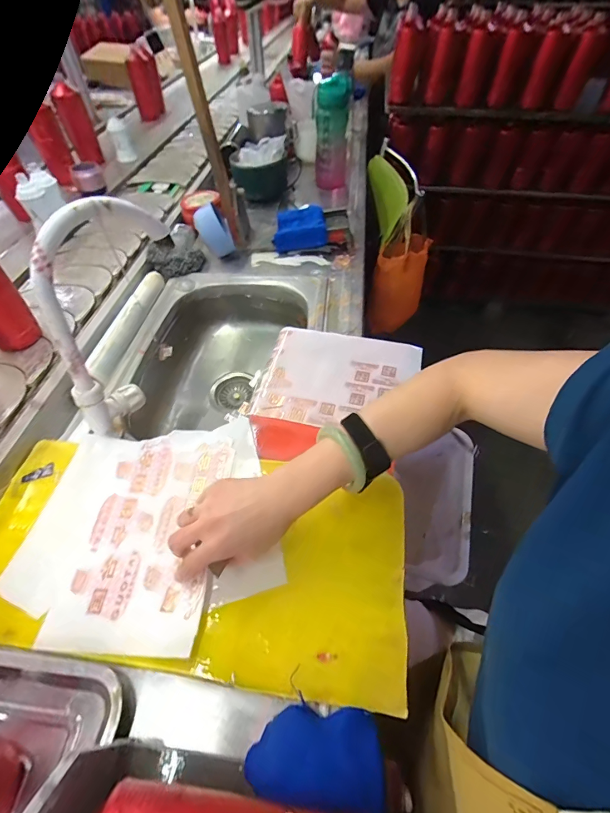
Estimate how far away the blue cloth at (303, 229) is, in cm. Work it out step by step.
Edges: (272, 239), (327, 239)
Actual span ≈ 13.1 cm
Span in pixels = 327 − 272 = 55 px
Focal length ≈ 370 px
Depth = focal length × actual span ÷ span in pixels = 370 × 13.1 ÷ 55 = 88.1 cm
